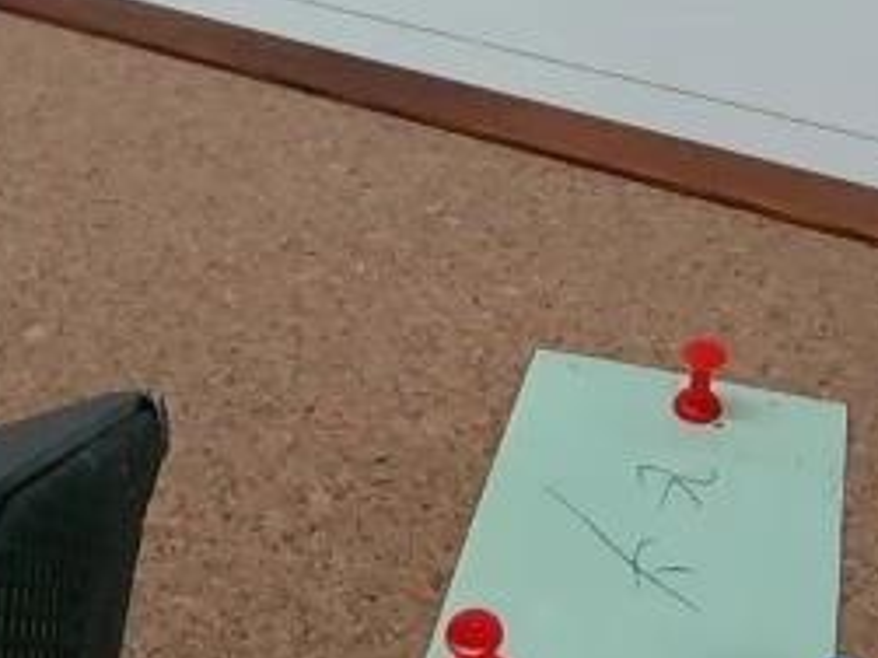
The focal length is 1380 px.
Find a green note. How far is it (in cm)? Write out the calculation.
Position in the image: (641, 565)
Opposite edges: (472, 520), (840, 605)
Size in pixels = √((840 - 472)² + (605 - 520)²) = 378 px
Physical size ≈ 5.1 cm
Distance = focal length × physical size / size in pixels = 1380 × 5.1 / 378 = 18.6 cm
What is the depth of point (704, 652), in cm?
17.4
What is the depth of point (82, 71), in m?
0.301
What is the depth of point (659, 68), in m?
0.340
